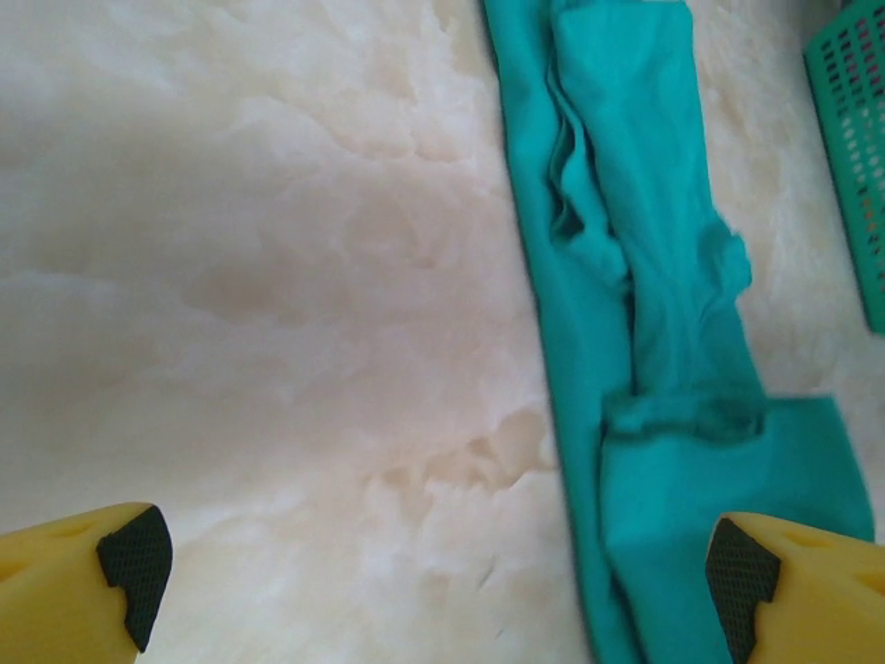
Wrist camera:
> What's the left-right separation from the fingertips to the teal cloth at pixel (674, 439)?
0.103 m right
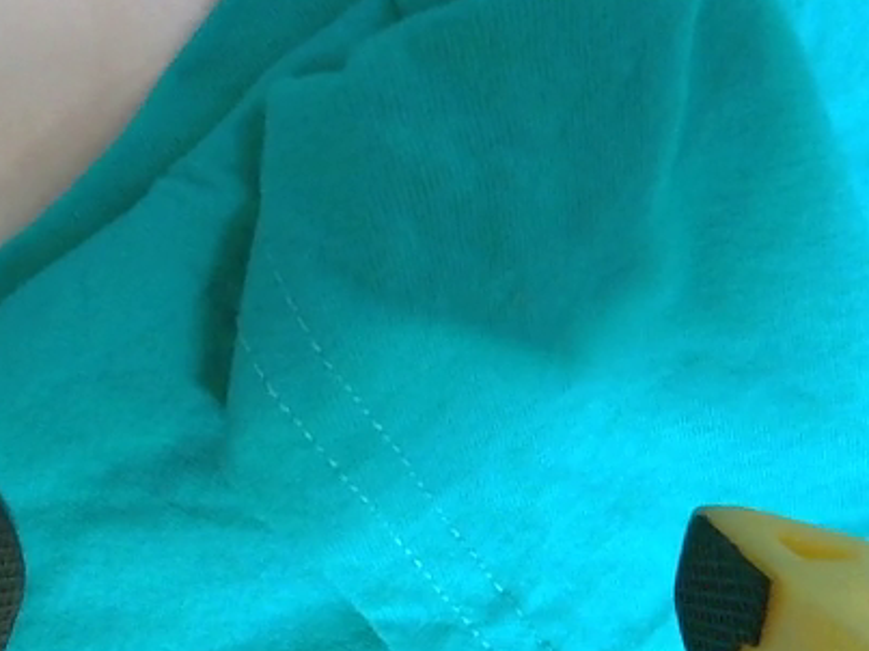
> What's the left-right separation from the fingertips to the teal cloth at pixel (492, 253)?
0.018 m right
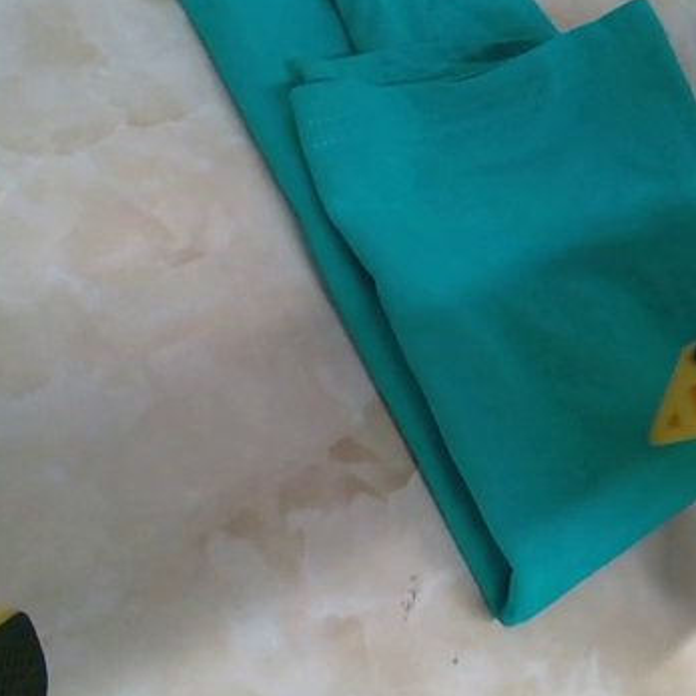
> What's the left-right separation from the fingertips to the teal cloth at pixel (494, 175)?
0.021 m right
